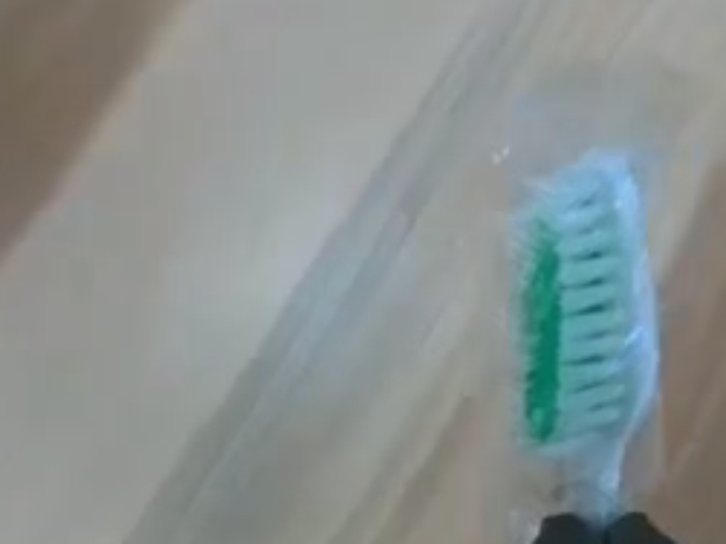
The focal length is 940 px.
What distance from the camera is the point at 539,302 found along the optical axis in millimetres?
155

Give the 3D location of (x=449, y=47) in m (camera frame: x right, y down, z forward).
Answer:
(0.015, -0.038, 0.164)

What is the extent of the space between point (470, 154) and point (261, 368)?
0.05 metres

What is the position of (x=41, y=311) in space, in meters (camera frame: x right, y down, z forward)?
(-0.052, 0.007, 0.166)

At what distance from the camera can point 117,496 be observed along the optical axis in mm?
160

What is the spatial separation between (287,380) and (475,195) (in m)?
0.04

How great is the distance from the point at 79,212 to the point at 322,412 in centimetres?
5.3

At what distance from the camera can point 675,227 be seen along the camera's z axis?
0.15m

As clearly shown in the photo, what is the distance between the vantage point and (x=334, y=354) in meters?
0.16

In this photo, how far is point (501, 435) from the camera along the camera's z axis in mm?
153

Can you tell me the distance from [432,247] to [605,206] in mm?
30

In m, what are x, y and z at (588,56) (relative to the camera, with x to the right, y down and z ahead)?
(0.039, -0.037, 0.161)

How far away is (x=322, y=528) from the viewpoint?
0.15 meters

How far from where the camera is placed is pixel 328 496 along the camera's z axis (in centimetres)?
15.5

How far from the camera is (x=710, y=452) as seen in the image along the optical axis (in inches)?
5.82

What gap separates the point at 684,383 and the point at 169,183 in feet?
0.30

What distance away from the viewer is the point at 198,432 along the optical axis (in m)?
0.16

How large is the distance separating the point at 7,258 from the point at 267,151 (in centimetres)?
4.7
